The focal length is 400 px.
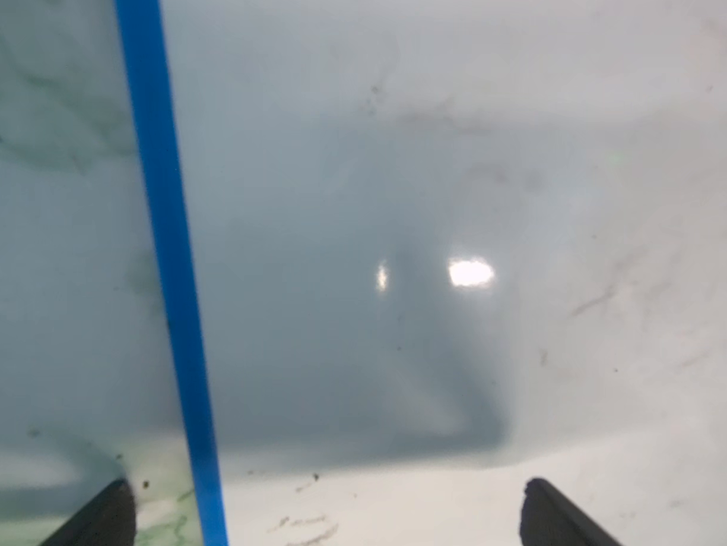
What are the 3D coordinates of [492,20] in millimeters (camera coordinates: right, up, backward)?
(20, 37, -66)

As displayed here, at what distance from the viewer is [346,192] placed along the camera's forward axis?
72mm

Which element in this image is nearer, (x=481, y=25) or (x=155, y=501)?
(x=481, y=25)

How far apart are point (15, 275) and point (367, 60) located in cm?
6.9

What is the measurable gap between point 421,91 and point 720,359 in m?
0.109

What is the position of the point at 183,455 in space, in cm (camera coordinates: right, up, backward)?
(-4.2, -4.0, -8.8)

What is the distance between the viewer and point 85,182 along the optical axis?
0.197ft

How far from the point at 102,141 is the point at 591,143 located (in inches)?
3.37

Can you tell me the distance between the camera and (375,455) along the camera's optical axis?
4.01 inches

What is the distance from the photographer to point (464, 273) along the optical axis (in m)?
0.085

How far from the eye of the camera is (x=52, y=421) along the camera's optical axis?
76 mm

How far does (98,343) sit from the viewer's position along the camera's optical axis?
0.072m

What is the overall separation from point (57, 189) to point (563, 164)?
0.293 feet

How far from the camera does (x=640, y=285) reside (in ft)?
0.322

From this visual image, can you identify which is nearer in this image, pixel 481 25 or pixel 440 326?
pixel 481 25

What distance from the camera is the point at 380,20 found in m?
0.062

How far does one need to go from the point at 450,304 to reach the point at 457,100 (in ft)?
0.125

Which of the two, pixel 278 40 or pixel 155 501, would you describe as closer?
pixel 278 40

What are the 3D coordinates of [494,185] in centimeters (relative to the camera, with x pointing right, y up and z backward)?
(2.4, 1.5, -7.8)

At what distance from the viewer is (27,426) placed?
7.5 cm

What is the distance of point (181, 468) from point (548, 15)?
0.111 metres
